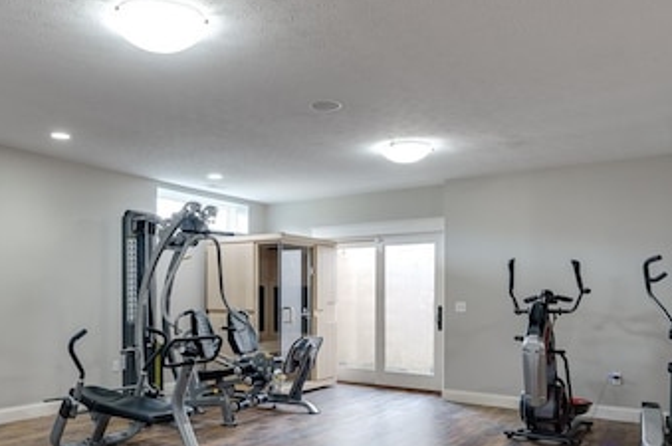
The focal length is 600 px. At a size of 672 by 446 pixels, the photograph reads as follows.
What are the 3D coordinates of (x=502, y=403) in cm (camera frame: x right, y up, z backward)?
(184, -203, -671)

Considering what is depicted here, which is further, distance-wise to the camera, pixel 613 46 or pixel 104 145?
pixel 104 145

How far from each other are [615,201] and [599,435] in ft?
7.77

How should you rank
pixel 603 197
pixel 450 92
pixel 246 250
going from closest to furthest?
pixel 450 92, pixel 603 197, pixel 246 250

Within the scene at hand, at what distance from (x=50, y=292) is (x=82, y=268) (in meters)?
0.45

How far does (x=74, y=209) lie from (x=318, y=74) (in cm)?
355

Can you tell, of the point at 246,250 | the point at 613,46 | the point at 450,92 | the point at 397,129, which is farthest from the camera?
the point at 246,250

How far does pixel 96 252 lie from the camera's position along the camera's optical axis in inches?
250

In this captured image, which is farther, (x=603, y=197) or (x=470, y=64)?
(x=603, y=197)

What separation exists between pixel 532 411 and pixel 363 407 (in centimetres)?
199

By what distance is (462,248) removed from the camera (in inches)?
285

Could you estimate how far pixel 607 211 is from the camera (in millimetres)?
6498

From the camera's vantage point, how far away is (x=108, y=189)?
6.58 metres

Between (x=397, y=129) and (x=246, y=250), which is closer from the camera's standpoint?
(x=397, y=129)

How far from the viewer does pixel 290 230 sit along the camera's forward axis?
29.3ft

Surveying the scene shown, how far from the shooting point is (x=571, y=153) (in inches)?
244

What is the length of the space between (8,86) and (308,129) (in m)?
2.30

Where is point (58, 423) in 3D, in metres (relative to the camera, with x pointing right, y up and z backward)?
(-2.12, -1.52, -4.24)

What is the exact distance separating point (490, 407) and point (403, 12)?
16.1 ft

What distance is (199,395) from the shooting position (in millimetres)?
6090

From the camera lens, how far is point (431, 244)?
7965 mm

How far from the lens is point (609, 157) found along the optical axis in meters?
6.40

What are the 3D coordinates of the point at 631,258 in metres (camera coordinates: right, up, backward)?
(2.91, -0.40, -6.31)
